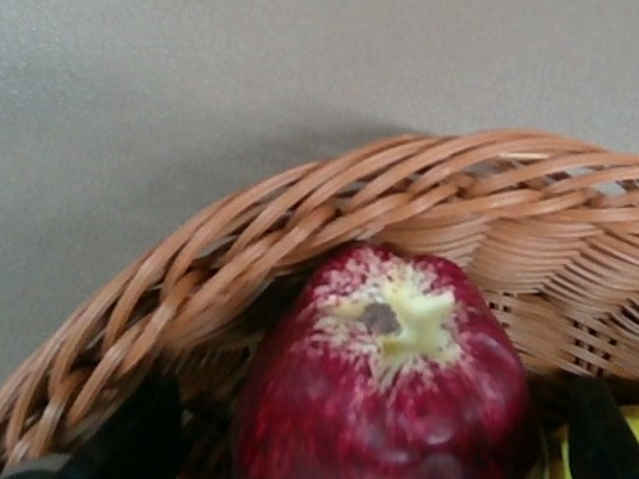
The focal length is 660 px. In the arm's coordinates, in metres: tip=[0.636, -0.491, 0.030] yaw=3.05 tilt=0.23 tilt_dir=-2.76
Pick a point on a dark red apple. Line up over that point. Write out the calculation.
Dark red apple: at (377, 409)
Where the gripper would land: (374, 417)
Error right in the image ≈ -0.007 m
Error up in the image ≈ 0.021 m
Image right, in the arm's axes = (cos(yaw), sin(yaw)) = (cos(3.05), sin(3.05)) = (-0.996, 0.091)
Image up, in the arm's axes = (-sin(yaw), cos(yaw)) = (-0.091, -0.996)
Move = error right × image right + error up × image up = -0.007 × (-0.996, 0.091) + 0.021 × (-0.091, -0.996) = (0.005, -0.022) m
New position = tip + move = (0.636, -0.491) + (0.005, -0.022) = (0.641, -0.513) m
Length of the move = √(0.005² + (-0.022)²) = 0.023 m
Lined up before the move (within 0.02 m)? 0.023 ≥ 0.02, so no
